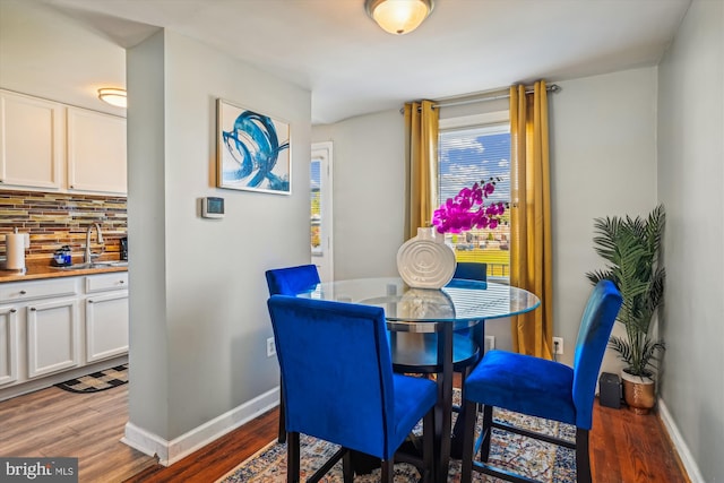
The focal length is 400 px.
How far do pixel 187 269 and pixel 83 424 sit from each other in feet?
4.11

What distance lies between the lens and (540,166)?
291cm

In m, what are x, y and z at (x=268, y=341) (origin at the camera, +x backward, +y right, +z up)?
(-2.71, -0.64, -0.68)

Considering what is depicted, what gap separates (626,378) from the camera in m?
2.60

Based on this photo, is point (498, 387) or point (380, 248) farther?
point (380, 248)

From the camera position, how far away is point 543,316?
2.92m

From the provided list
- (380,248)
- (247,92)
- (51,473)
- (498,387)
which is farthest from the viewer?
(380,248)

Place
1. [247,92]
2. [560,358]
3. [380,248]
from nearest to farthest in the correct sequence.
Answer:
[247,92]
[560,358]
[380,248]

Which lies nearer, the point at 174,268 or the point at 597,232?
the point at 174,268

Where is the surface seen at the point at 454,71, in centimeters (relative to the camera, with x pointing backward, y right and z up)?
(-273, 64, 117)

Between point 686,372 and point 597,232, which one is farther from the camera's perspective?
point 597,232

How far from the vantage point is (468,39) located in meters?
2.23

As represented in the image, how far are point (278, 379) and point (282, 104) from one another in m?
1.93

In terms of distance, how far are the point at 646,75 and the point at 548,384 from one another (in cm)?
232

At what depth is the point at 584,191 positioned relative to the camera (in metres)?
2.87

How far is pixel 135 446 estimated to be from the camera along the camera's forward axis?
218 centimetres

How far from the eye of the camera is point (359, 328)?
1.31 meters

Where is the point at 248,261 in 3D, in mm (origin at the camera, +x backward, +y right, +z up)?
(-2555, -733, -131)

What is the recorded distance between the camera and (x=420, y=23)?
1.93 metres

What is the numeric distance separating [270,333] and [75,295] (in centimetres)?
167

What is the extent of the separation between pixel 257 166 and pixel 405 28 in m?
1.23

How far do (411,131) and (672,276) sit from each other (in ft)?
6.94

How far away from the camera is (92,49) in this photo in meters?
2.27
